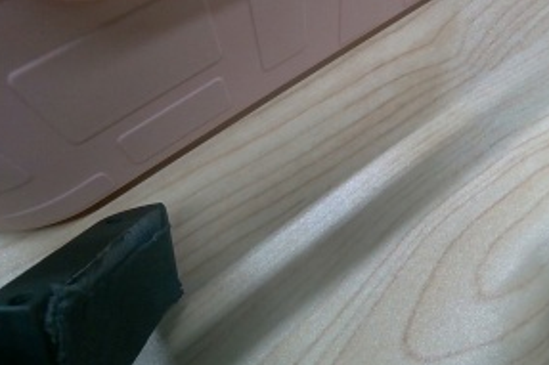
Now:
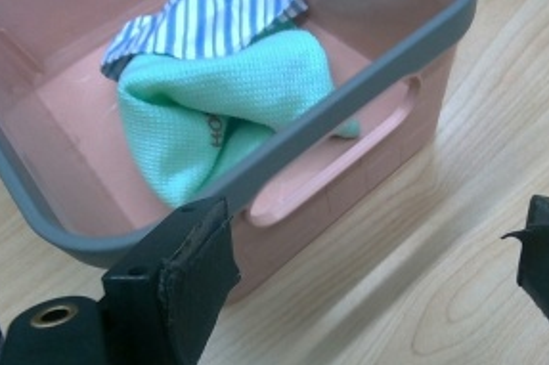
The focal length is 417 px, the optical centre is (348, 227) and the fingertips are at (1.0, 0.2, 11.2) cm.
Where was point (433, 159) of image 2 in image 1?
[460, 11]
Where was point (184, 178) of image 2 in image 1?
out of view
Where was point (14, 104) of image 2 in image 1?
out of view
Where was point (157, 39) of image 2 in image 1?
out of view
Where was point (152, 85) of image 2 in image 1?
out of view
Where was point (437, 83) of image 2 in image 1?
out of view
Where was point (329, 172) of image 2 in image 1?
out of view
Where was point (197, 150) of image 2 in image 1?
out of view
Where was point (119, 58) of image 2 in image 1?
out of view
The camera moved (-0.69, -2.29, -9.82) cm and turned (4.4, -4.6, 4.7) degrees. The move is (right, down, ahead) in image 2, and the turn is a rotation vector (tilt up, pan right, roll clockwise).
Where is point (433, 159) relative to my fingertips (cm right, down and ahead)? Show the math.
In image 1: (460, 11)
Lens distortion: small
Without the rotation = (460, 11) rotated by (-4.4, 4.6, -4.7) degrees = (475, 36)
Shift in y = 36 - 159 = -123 px
Pixels from centre = 36 - 227 = -191 px
Depth = (focal length × move down - pixels from centre × move ahead) / shift = (417 × (-2.29) - (-191) × (-9.82)) / (-123) = (-954.93 - 1875.62) / (-123) = -2830.55 / (-123) = 23.0 cm
Right of the camera = (x - centre x) × depth / focal length = (433 - 348) × 23.0 / 417 = 4.7 cm
Down from the camera = (y - centre y) × depth / focal length = (159 - 227) × 23.0 / 417 = -3.8 cm
From the fingertips = (right, down, depth) - fingertips = (4.7, -3.8, 23.0) - (1.0, 0.2, 11.2) = (3.7, -4.0, 11.8) cm
Between the fingers? no
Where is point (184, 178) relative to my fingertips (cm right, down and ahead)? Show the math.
In image 1: out of view, so can't triangulate
Depth by eye ≈ 20.9 cm
Right of the camera = (x - centre x) × depth / focal length = (184 - 348) × 20.9 / 417 = -8.2 cm
Down from the camera = (y - centre y) × depth / focal length = (178 - 227) × 20.9 / 417 = -2.5 cm
From the fingertips = (right, down, depth) - fingertips = (-8.2, -2.5, 20.9) - (1.0, 0.2, 11.2) = (-9.2, -2.7, 9.7) cm
Between the fingers? no
